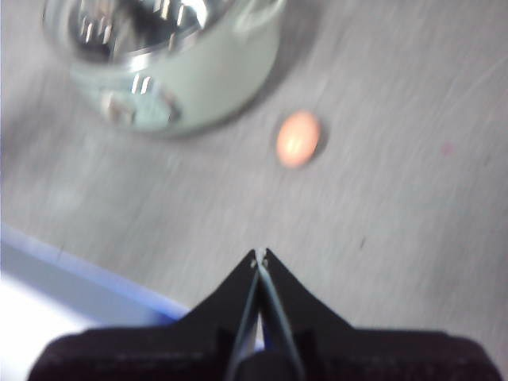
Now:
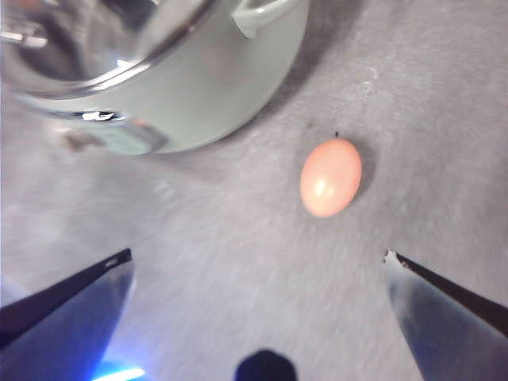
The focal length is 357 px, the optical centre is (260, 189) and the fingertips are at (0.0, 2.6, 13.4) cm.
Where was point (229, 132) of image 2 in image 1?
[226, 113]
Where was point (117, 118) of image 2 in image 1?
[154, 86]
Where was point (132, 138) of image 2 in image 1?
[158, 106]
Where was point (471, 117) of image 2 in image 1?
[387, 105]
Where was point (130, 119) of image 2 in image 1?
[162, 87]
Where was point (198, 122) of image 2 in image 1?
[209, 98]
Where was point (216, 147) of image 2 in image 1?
[214, 130]
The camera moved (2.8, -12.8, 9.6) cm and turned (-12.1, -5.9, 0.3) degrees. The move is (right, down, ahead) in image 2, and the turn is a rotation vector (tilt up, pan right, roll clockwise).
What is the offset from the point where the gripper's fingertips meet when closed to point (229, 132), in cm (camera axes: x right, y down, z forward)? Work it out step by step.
In image 1: (226, 113)
Lens distortion: small
Corrected for the turn = (226, 113) rotated by (12.1, 5.9, -0.3) degrees = (261, 30)
Parallax in y = 30 - 132 = -102 px
Pixels from centre = 30 - 189 = -159 px
Depth = (focal length · move down - pixels from centre · move ahead) / parallax = (357 · (-12.8) - (-159) · 9.6) / (-102) = (-4569.6 - (-1526.4)) / (-102) = -3043.2 / (-102) = 29.8 cm
Right of the camera = (x - centre x) · depth / focal length = (229 - 260) · 29.8 / 357 = -2.6 cm
Down from the camera = (y - centre y) · depth / focal length = (132 - 189) · 29.8 / 357 = -4.8 cm
From the fingertips = (right, down, depth) - fingertips = (-2.6, -4.8, 29.8) - (0.0, 2.6, 13.4) = (-2.6, -7.4, 16.4) cm
If I closed now, would that point be between the fingertips? no
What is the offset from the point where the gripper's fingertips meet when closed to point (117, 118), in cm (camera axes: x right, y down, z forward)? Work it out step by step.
In image 1: (154, 86)
Lens distortion: small
Corrected for the turn = (154, 86) rotated by (12.1, 5.9, -0.3) degrees = (185, 2)
Parallax in y = 2 - 118 = -116 px
Pixels from centre = 2 - 189 = -187 px
Depth = (focal length · move down - pixels from centre · move ahead) / parallax = (357 · (-12.8) - (-187) · 9.6) / (-116) = (-4569.6 - (-1795.2)) / (-116) = -2774.4 / (-116) = 23.9 cm
Right of the camera = (x - centre x) · depth / focal length = (117 - 260) · 23.9 / 357 = -9.6 cm
Down from the camera = (y - centre y) · depth / focal length = (118 - 189) · 23.9 / 357 = -4.8 cm
From the fingertips = (right, down, depth) - fingertips = (-9.6, -4.8, 23.9) - (0.0, 2.6, 13.4) = (-9.6, -7.4, 10.5) cm
If I closed now, would that point be between the fingertips? no
